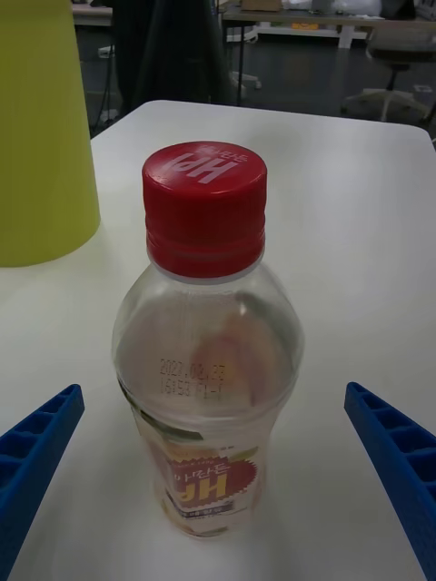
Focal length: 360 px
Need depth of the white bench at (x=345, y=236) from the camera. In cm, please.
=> The depth is 43.3 cm.
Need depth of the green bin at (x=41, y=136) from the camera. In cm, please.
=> The depth is 31.2 cm.
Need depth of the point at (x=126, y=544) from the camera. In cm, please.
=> The depth is 20.3 cm.
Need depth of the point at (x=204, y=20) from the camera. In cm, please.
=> The depth is 112.5 cm.
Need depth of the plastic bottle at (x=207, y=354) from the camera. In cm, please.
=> The depth is 10.0 cm.
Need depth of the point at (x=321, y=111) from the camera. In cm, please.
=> The depth is 335.1 cm.
